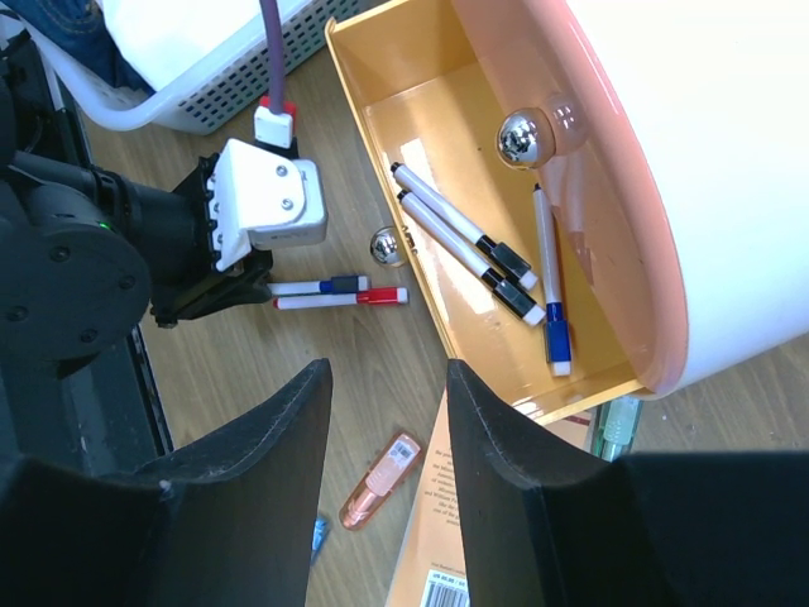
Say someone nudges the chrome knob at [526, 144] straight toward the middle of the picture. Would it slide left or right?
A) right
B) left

B) left

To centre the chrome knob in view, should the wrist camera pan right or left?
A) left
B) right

B) right

